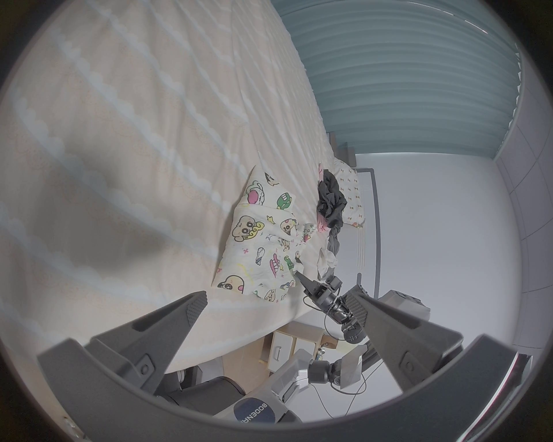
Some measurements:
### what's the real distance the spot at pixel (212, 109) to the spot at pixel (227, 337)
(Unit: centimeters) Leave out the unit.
39.0

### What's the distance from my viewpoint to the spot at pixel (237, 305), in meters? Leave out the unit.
0.249

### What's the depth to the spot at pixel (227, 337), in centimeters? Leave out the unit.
22.2

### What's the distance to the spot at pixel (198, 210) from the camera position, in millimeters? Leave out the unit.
189

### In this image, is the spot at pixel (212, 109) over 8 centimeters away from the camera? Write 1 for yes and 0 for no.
1

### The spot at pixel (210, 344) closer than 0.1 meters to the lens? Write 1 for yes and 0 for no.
0

